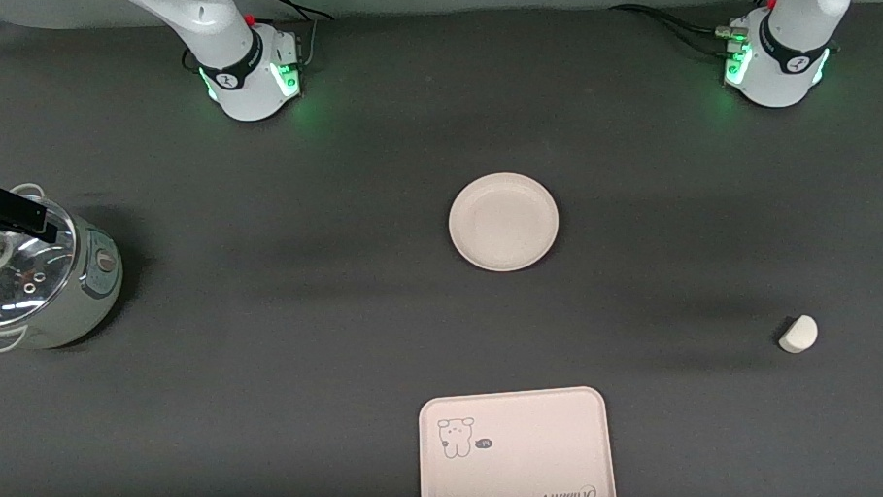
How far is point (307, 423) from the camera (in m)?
1.051
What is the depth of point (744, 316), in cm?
108.1
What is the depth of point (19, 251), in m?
1.138
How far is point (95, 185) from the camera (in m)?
1.234
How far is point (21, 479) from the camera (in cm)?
104.2
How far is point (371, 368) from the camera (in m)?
1.080
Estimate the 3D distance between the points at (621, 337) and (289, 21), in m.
0.965
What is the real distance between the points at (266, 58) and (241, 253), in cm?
37.2
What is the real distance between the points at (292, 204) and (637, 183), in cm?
65.0
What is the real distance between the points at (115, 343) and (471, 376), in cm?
63.3
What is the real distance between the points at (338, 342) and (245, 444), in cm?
22.2
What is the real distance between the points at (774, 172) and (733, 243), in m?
0.172
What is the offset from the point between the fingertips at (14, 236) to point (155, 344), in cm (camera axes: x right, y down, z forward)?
-5.0, 15.1, 39.1
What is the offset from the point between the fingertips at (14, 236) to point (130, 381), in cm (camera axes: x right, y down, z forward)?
-8.2, 21.3, 37.1
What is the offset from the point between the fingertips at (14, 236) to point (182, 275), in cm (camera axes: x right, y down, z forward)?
-2.6, 2.8, 43.5
